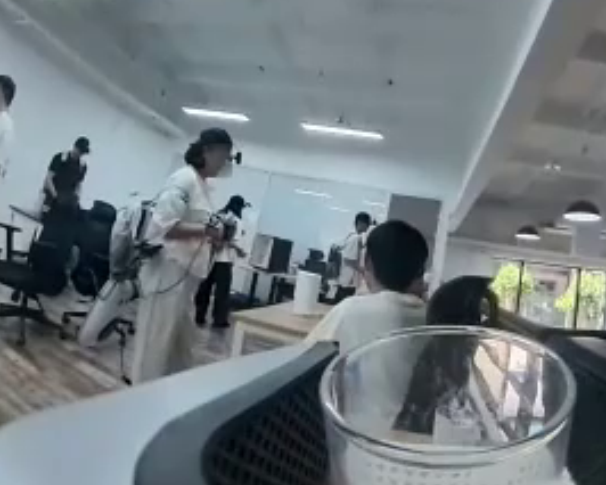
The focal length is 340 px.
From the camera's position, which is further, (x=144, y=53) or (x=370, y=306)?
(x=144, y=53)

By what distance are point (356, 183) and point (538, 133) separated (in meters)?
3.157

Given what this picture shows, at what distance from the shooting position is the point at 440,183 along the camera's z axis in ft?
17.676

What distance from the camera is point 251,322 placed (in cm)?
182.9

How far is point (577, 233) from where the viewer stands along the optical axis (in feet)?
17.189

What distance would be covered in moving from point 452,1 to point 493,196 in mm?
4641

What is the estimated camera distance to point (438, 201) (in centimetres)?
539.2

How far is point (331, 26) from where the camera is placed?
3.523 m

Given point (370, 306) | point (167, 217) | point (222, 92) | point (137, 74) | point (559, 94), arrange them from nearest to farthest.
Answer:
point (370, 306) < point (167, 217) < point (559, 94) < point (137, 74) < point (222, 92)

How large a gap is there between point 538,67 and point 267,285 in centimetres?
494.6

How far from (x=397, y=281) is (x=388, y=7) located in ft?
10.262

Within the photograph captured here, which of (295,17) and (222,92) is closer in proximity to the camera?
(295,17)

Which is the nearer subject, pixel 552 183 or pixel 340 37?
pixel 340 37

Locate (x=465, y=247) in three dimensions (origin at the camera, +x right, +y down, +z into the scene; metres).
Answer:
(3.109, 0.174, 6.242)

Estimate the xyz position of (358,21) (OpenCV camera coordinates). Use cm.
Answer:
(46.1, -239.1, 327.8)

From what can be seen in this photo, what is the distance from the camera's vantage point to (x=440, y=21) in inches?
111.49

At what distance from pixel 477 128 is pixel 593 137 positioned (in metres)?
1.951

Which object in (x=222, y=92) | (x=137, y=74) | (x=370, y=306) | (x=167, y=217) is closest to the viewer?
(x=370, y=306)

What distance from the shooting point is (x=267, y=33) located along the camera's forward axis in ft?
13.210

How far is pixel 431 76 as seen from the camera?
12.731ft

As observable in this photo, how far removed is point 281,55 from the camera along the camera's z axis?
4.512 metres

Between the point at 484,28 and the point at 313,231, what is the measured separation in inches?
158.82

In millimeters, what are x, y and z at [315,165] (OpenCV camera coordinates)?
(177, -1315, 5944)
